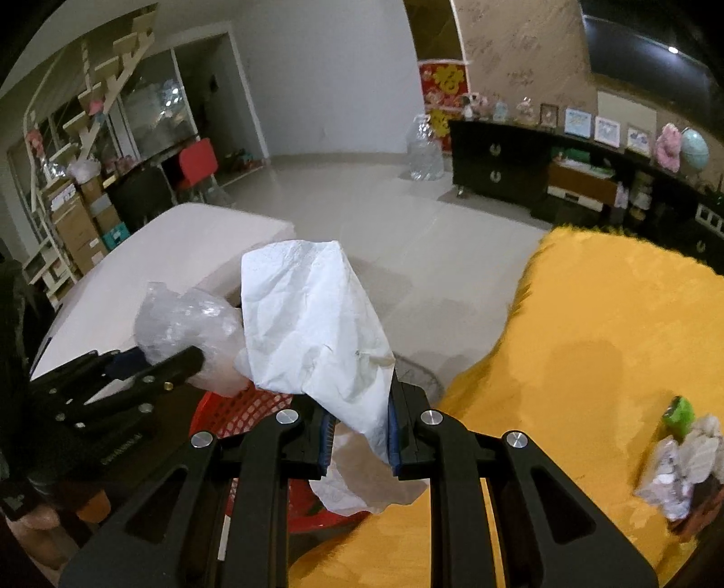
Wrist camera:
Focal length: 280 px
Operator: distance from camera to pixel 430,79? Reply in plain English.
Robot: The z-distance from the camera to pixel 430,79 is 135.4 centimetres.
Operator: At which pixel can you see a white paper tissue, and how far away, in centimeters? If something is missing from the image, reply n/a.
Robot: 312,317, 10.1 centimetres
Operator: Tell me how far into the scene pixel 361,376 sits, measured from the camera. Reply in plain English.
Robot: The distance between the lens and pixel 361,376 is 9.4 centimetres.
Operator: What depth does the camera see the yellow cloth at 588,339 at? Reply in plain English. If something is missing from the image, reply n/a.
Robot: The yellow cloth at 588,339 has a depth from the camera of 22.3 centimetres.
